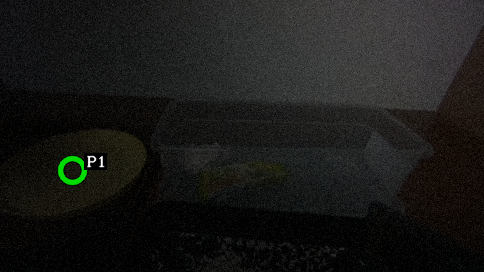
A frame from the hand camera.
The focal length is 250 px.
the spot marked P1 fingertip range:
36 centimetres
